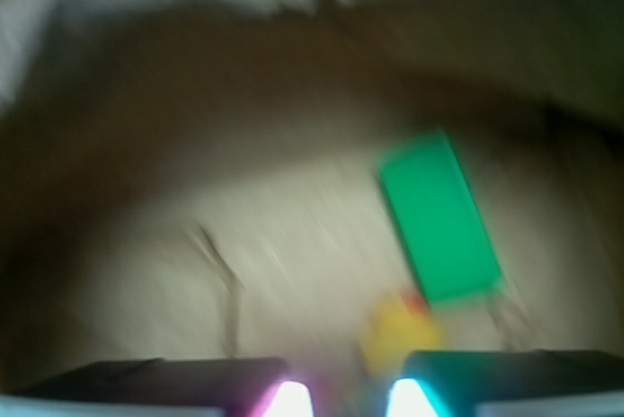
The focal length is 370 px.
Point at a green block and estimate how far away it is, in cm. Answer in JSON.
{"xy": [433, 206], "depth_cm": 13.4}
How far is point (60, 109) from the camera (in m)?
0.088
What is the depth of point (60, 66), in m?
0.076
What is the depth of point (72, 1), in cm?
6.5
